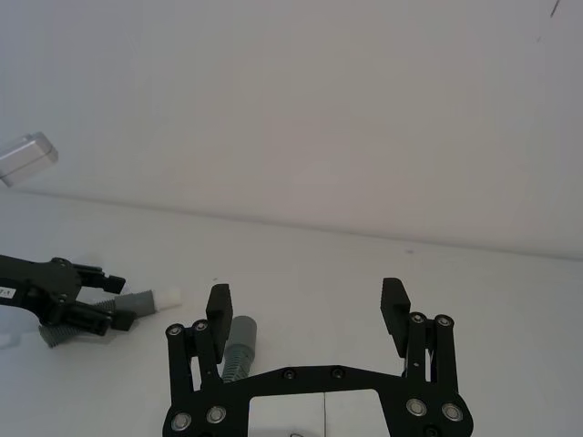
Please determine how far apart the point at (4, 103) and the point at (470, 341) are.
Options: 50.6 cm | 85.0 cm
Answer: 85.0 cm
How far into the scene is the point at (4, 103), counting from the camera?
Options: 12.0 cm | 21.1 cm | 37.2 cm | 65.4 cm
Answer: 65.4 cm
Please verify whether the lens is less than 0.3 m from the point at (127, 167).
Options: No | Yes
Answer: No
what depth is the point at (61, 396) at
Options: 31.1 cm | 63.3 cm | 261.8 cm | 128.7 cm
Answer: 31.1 cm
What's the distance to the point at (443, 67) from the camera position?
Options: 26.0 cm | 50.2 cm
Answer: 50.2 cm
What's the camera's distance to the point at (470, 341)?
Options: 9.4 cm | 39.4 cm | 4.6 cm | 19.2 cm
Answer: 39.4 cm
